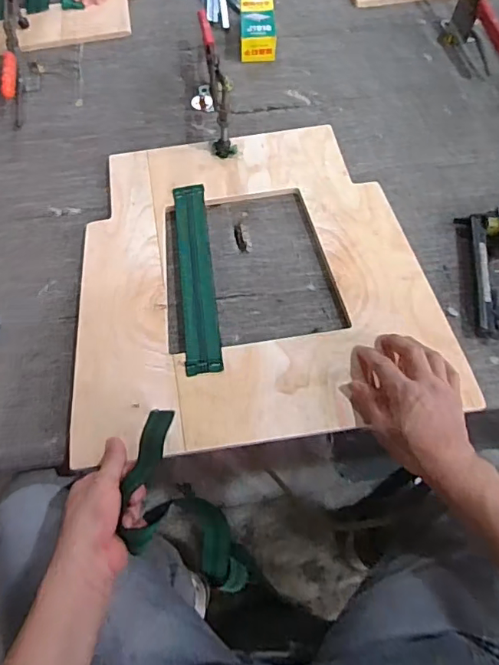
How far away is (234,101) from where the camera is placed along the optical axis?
0.813m

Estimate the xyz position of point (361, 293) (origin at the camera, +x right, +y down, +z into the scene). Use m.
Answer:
(0.148, -0.056, 0.678)

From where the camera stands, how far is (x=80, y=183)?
2.457ft

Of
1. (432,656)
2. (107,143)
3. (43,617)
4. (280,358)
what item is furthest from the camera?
(107,143)

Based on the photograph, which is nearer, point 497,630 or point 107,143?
point 497,630

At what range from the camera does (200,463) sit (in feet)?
3.618

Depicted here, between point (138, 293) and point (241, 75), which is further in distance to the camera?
point (241, 75)

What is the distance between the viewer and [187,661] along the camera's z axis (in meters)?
0.548

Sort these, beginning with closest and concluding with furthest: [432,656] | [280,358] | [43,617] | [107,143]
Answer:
1. [43,617]
2. [432,656]
3. [280,358]
4. [107,143]

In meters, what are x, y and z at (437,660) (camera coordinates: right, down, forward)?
(0.165, 0.288, 0.522)

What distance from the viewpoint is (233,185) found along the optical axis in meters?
0.742

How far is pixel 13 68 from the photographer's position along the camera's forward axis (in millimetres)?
736

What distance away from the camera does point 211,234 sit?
2.350 feet

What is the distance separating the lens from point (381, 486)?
3.579 feet

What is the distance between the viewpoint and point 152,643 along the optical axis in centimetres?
55.2

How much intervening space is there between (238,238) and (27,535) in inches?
17.96

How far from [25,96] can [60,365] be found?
511 millimetres

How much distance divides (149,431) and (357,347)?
27.4cm

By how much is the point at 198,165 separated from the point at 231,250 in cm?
15.8

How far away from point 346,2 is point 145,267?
27.96 inches

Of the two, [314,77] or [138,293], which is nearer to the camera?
[138,293]

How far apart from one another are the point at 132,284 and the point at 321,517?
0.664 m

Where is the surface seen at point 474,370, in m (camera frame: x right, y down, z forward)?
(0.277, 0.041, 0.662)
